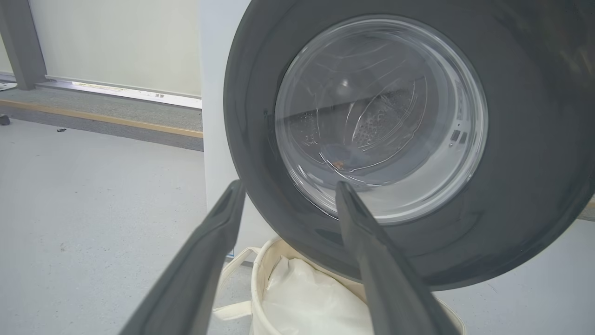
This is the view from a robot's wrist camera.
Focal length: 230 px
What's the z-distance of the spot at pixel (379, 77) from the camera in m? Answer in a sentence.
From the lens, the spot at pixel (379, 77) is about 0.418 metres away.

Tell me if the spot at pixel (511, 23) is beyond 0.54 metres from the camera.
No.

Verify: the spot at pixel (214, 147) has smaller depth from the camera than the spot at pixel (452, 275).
No.

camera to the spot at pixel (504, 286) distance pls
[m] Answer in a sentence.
Looking through the camera, the spot at pixel (504, 286) is about 0.718 metres away.

